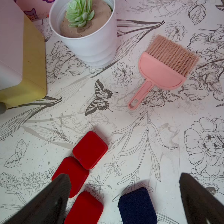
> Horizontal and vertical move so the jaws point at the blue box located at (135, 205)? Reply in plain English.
Move 1.8 cm right and 15.4 cm down.
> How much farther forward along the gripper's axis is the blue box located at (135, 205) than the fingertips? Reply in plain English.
The blue box located at (135, 205): 6.7 cm.
